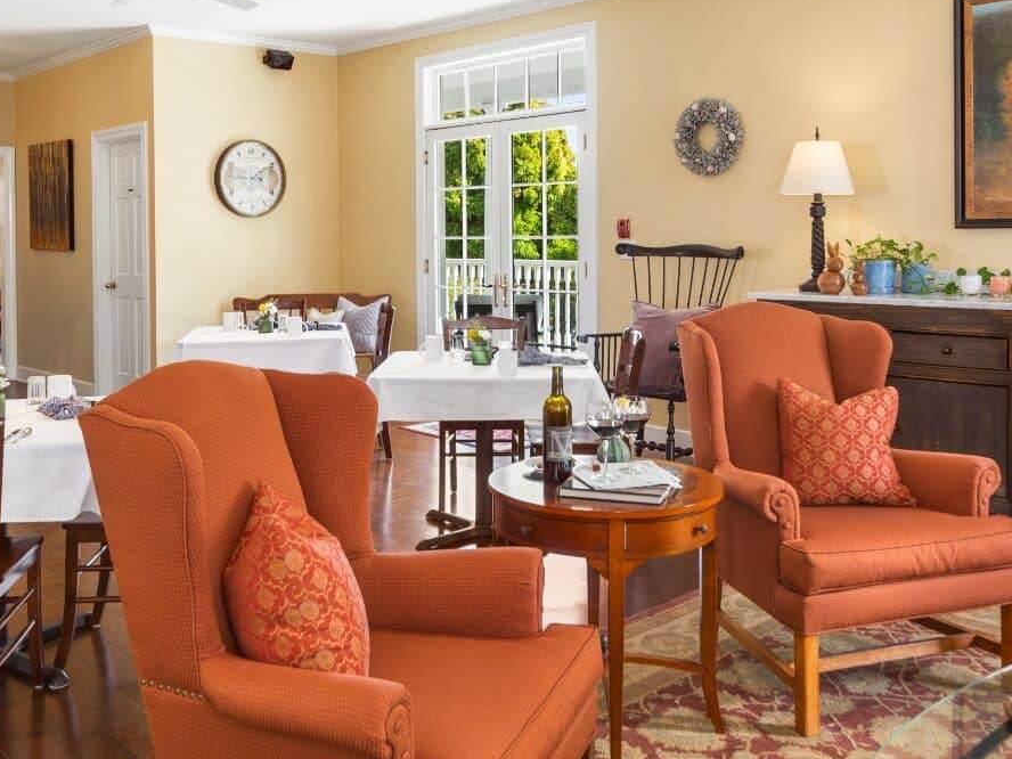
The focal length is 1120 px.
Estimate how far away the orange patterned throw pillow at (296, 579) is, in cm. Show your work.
Endpoints: (267, 484), (267, 663)
True span ≈ 30.8 cm
Span in pixels = 663 - 484 = 179 px
Distance = focal length * true span / span in pixels = 1120 * 30.8 / 179 = 192.7 cm
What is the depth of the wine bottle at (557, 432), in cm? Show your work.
Endpoints: (558, 366), (557, 485)
True span ≈ 29.9 cm
Span in pixels = sqrt((558 - 557)^2 + (485 - 366)^2) = 119 px
Distance = focal length * true span / span in pixels = 1120 * 29.9 / 119 = 281.4 cm
